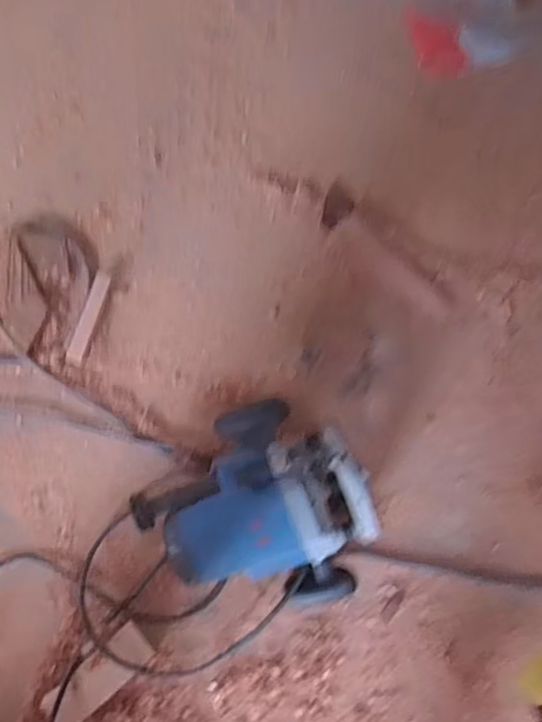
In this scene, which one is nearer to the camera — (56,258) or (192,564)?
(192,564)

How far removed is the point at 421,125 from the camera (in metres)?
0.874

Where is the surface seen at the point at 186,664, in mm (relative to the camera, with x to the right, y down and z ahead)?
(-112, 402, 730)

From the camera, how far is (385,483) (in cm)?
78.3

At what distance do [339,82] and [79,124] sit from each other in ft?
1.431

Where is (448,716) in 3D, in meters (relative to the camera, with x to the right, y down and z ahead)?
(0.237, 0.474, 0.730)

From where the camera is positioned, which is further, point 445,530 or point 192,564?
point 445,530

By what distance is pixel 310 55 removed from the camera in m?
0.917

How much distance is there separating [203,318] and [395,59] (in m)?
0.539

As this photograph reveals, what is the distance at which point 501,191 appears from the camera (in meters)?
0.856

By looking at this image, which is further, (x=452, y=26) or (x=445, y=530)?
(x=452, y=26)

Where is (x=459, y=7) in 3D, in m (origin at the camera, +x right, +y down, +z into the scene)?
(0.311, -0.584, 0.887)

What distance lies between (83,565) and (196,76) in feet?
2.503

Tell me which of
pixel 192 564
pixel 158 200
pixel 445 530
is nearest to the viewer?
pixel 192 564

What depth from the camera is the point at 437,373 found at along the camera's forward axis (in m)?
0.796

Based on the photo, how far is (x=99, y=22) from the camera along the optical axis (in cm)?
90.4

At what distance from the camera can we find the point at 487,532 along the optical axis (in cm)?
76.8

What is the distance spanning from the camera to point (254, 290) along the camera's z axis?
32.98 inches

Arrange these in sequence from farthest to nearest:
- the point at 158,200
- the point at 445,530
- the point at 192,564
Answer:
1. the point at 158,200
2. the point at 445,530
3. the point at 192,564

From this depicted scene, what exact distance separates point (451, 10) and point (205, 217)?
0.538 meters

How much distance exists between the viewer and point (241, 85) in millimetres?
890

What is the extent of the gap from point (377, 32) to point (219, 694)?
103.7cm

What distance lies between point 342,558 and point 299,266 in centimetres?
43.2
